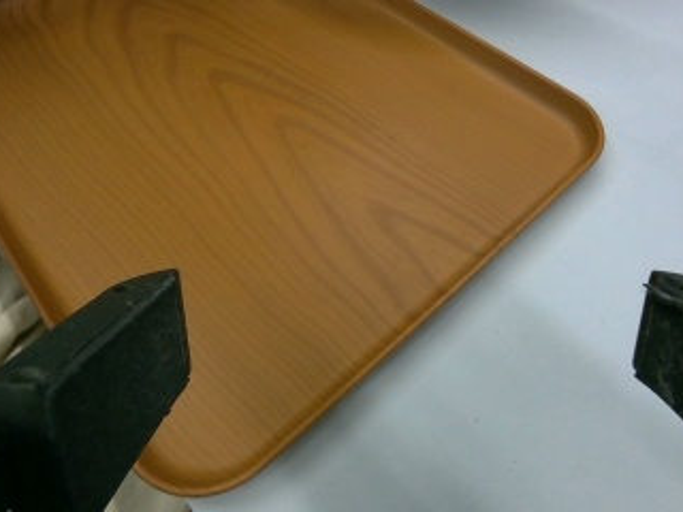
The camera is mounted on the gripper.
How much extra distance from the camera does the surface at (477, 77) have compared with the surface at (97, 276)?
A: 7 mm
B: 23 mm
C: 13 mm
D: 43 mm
D: 43 mm

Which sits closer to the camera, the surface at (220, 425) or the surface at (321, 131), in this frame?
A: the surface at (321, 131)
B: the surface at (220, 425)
B: the surface at (220, 425)

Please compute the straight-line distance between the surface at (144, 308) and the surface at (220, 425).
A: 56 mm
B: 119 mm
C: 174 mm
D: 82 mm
B: 119 mm

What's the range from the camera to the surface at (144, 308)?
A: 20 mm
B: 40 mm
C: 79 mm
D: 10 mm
C: 79 mm

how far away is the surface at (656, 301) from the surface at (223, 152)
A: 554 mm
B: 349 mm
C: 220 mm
C: 220 mm

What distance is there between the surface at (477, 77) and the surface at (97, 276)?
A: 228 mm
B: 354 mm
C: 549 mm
A: 228 mm

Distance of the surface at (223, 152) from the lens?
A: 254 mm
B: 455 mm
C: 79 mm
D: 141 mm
A: 254 mm

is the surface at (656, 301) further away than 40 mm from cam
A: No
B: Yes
B: Yes

